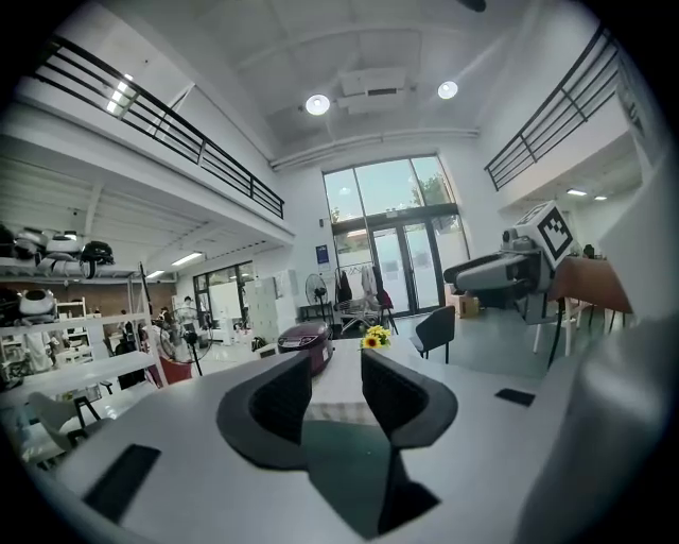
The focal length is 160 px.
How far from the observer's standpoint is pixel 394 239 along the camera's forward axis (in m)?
4.003

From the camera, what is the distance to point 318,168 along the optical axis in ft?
13.818

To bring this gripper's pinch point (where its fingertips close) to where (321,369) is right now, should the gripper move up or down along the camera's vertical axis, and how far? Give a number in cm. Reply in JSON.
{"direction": "down", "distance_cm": 44.4}

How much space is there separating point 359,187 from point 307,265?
262.6 cm

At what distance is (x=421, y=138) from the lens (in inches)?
139.77

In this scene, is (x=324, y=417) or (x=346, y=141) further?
(x=346, y=141)

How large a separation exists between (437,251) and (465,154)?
3188 millimetres

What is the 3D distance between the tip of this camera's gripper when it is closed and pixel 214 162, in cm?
334.9

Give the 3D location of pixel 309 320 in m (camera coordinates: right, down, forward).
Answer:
(-0.656, 1.207, 3.948)

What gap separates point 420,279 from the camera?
3859 millimetres

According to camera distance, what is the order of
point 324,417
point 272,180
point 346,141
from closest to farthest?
point 324,417 → point 346,141 → point 272,180

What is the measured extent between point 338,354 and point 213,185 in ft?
7.952

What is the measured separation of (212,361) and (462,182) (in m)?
7.953

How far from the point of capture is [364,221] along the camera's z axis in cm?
409.8

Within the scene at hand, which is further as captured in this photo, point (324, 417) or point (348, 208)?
point (348, 208)

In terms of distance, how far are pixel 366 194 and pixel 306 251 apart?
7.520ft

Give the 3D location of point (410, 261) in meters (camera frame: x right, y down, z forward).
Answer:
(1.932, -0.282, 3.909)

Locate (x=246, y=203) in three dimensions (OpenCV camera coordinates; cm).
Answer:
(-146.5, -115.1, 234.4)

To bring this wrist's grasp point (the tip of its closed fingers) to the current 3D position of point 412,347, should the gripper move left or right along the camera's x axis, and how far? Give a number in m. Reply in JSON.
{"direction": "right", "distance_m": 0.447}

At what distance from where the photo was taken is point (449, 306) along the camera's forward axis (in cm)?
123.9

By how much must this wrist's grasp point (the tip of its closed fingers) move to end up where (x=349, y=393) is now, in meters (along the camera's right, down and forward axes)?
(0.051, 0.440, 0.453)

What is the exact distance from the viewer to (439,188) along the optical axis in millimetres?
3840

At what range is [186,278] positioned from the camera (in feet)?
15.936

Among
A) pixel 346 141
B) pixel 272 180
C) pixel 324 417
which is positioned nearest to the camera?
pixel 324 417

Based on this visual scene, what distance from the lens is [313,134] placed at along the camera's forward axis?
156.00 inches

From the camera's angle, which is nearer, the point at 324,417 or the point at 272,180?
the point at 324,417

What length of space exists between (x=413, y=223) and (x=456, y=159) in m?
2.480
